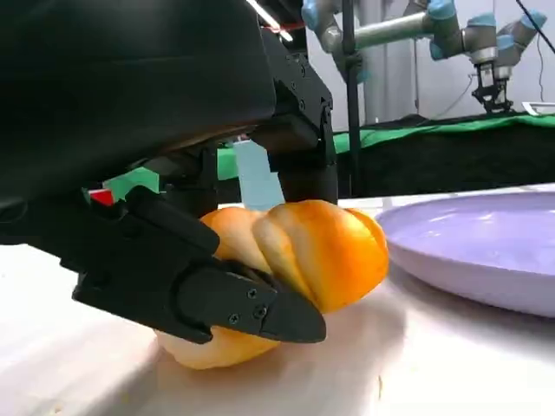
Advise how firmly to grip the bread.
Gently, to avoid squashing it

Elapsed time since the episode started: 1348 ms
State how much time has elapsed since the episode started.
1348 ms have elapsed since the episode started.

The lilac plate located at 486,252 closer than 20 inches to the lens? Return a boolean.
true

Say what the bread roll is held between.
The black gripper's fingers

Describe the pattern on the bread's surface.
Orange-brown and pale stripes

